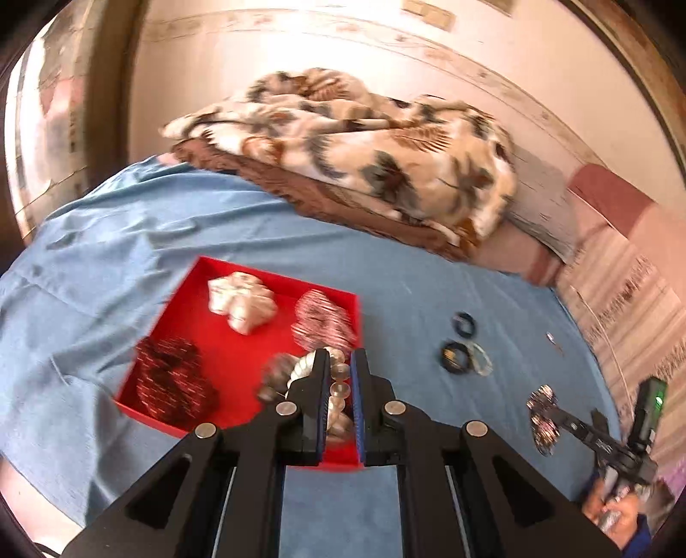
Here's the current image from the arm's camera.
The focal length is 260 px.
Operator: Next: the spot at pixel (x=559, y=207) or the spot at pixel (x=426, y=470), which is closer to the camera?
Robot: the spot at pixel (x=426, y=470)
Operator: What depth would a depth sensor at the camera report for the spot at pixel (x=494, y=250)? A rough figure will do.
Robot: 26 in
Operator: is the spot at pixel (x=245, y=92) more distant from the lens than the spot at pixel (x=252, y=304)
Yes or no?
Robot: yes
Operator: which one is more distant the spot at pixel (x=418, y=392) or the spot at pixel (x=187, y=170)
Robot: the spot at pixel (x=187, y=170)
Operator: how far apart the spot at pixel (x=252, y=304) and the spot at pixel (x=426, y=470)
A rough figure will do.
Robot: 11 in
